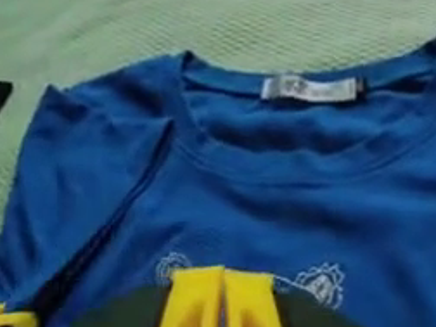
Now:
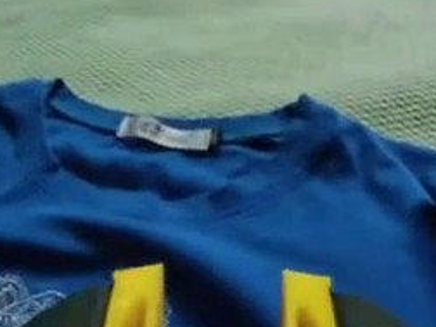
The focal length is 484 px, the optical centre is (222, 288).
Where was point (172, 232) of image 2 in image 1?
[332, 188]
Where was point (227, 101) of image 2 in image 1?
[368, 44]
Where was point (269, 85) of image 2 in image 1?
[407, 23]
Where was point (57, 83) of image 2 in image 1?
[188, 56]
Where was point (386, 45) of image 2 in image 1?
out of view
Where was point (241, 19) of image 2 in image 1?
out of view
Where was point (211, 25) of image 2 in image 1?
out of view
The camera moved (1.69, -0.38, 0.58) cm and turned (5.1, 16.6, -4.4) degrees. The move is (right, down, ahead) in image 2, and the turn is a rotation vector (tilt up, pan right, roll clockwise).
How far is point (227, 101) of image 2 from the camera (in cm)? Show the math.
In image 1: (368, 44)
Lens distortion: too large to triangulate
Depth ≈ 36.4 cm
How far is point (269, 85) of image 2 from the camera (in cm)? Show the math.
In image 1: (407, 23)
Lens distortion: too large to triangulate
Depth ≈ 37.6 cm
